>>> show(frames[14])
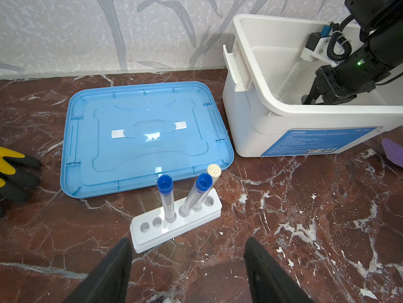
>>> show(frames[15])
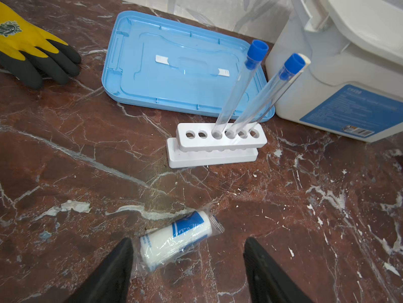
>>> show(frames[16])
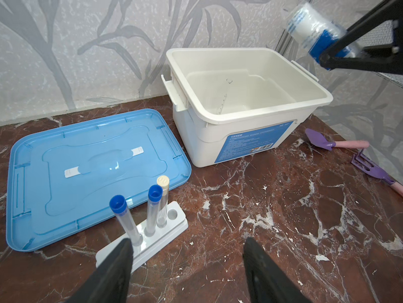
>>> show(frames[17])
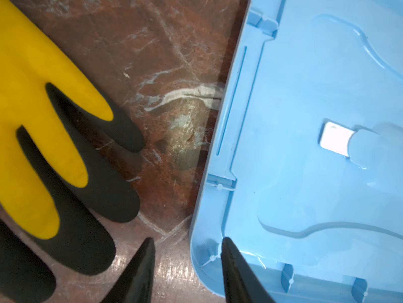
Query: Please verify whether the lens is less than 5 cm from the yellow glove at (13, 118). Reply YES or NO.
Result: NO
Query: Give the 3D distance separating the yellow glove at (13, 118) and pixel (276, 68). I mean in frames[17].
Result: 15.9 cm
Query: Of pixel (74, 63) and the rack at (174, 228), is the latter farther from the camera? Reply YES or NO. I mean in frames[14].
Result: NO
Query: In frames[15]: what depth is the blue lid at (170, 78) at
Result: 33.0 cm
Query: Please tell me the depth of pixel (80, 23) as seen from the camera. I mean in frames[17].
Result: 10.1 cm
